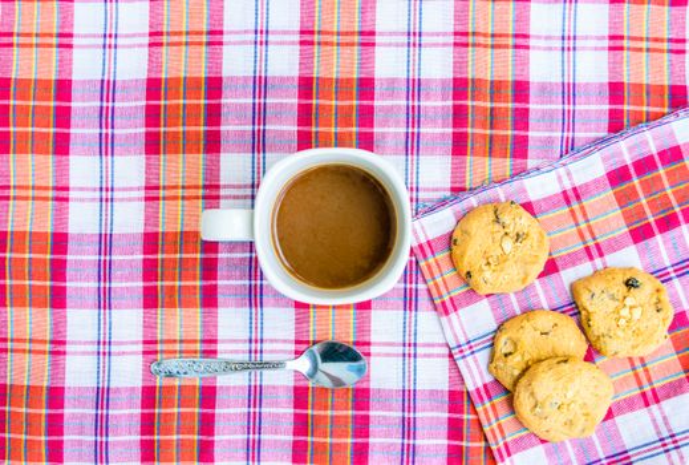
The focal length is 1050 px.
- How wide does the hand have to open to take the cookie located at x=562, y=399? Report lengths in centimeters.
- 5.5 centimeters
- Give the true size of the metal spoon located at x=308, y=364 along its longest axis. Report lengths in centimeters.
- 12.1 centimeters
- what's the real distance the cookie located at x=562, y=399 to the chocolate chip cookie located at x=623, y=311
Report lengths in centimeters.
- 5.9 centimeters
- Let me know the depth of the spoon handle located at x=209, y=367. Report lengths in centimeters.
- 59.5 centimeters
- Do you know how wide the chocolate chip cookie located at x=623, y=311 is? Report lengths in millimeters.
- 59 millimeters
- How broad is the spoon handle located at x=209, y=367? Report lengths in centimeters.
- 0.9 centimeters
